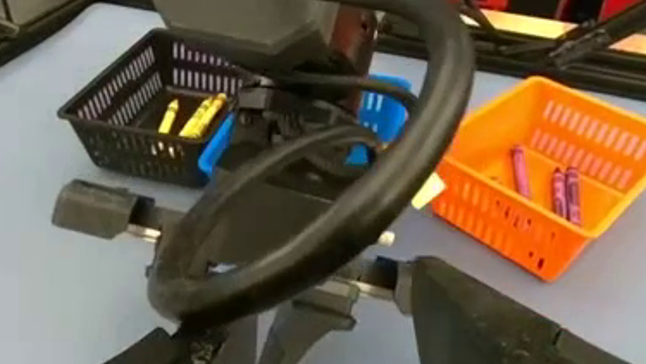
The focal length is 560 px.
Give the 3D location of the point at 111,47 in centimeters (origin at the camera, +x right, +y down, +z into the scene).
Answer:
(-21.9, -13.9, 55.8)

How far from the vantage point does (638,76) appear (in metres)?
0.558

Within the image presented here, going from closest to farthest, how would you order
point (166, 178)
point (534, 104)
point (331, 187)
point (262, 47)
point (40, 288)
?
point (262, 47) → point (331, 187) → point (40, 288) → point (166, 178) → point (534, 104)

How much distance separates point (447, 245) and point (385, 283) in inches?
5.43

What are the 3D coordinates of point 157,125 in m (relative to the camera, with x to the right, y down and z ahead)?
(-0.139, -0.047, 0.455)

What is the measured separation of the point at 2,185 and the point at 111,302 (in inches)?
5.73

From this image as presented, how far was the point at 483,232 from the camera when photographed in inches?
14.60

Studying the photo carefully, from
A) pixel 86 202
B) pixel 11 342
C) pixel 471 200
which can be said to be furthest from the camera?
pixel 471 200

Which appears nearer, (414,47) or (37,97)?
(37,97)

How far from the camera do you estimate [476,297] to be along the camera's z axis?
86 mm

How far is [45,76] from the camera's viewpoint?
0.502 meters

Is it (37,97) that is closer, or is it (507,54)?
(37,97)

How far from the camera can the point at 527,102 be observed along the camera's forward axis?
1.486 feet

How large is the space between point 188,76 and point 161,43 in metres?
0.037

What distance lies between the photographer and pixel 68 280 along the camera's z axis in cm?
32.2

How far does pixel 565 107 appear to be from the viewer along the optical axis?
44.4 cm

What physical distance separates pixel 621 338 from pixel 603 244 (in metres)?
0.079

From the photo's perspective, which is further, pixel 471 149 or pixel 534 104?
pixel 534 104

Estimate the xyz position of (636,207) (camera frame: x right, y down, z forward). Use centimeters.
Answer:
(22.4, 1.9, 42.1)

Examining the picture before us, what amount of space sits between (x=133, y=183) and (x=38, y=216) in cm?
6.8

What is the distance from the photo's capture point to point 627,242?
39.3cm

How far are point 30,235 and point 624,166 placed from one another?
42.0 cm

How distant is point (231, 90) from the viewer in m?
0.493
